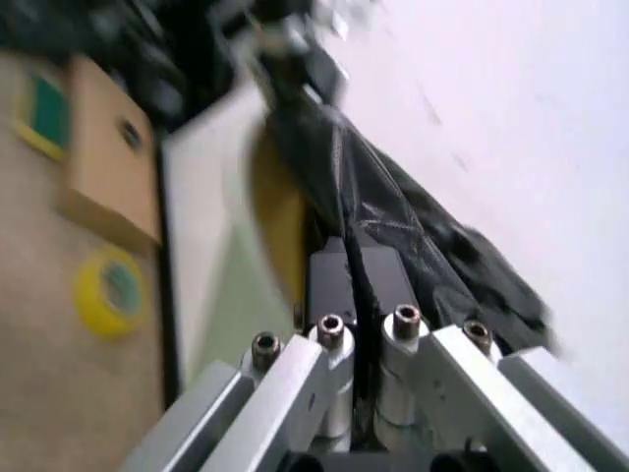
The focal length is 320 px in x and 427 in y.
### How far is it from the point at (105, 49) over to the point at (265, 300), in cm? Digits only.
57.1

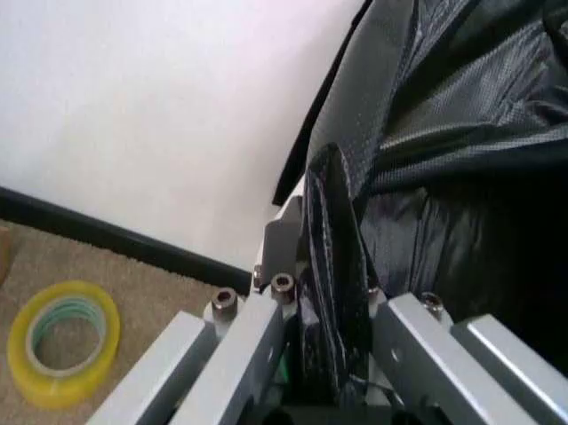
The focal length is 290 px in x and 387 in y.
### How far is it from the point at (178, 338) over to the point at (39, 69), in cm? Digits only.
38.7

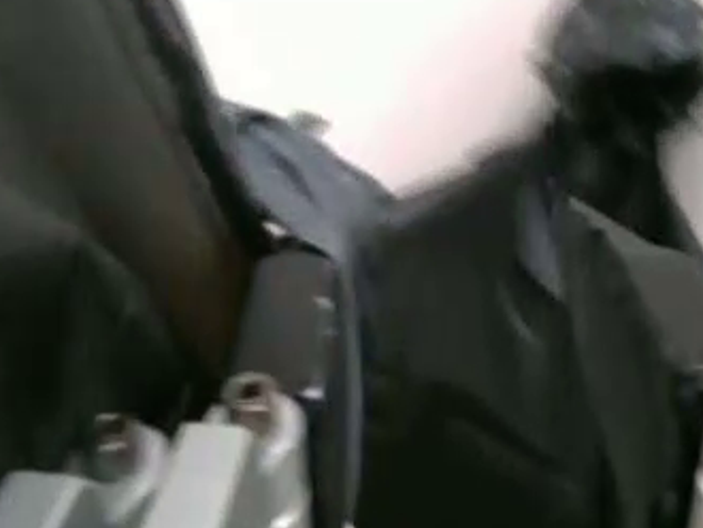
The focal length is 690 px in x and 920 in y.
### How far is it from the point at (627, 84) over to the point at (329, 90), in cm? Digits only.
18.8

